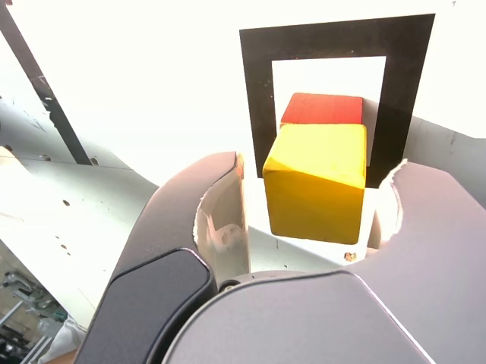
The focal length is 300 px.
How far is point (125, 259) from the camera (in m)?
0.074
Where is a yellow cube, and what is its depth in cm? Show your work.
Pixel: (314, 168)
Endpoints: (265, 184), (364, 184)
Size in pixels = 364 − 265 = 99 px
Physical size ≈ 3.8 cm
Distance = focal length × physical size / size in pixels = 300 × 3.8 / 99 = 11.5 cm
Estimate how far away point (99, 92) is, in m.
0.230
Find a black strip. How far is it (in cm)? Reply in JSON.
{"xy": [397, 38], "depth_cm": 14.7}
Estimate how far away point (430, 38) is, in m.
0.142
